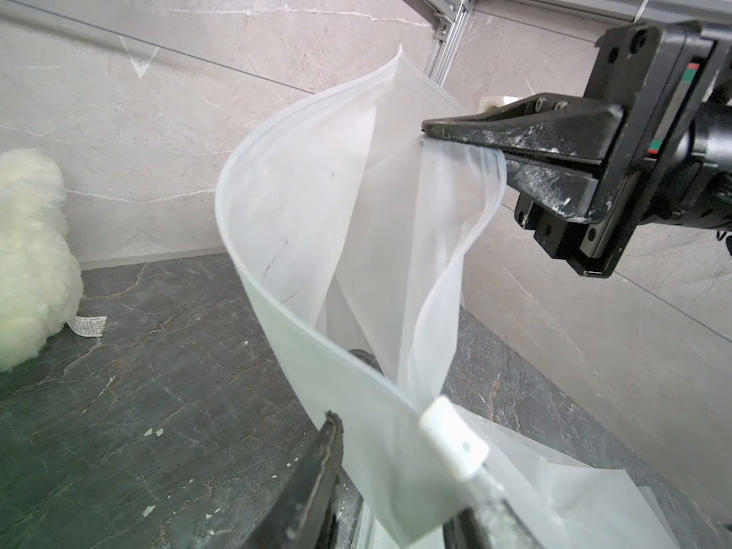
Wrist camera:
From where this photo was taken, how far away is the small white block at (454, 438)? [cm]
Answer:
The depth is 6.3 cm.
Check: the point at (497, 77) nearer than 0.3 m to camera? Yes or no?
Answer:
no
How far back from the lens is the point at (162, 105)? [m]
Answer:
0.352 m.
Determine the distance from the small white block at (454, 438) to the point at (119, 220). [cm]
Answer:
About 46.0 cm apart.
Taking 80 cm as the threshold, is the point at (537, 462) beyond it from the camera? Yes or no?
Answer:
no
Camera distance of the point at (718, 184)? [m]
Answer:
The depth is 0.122 m.
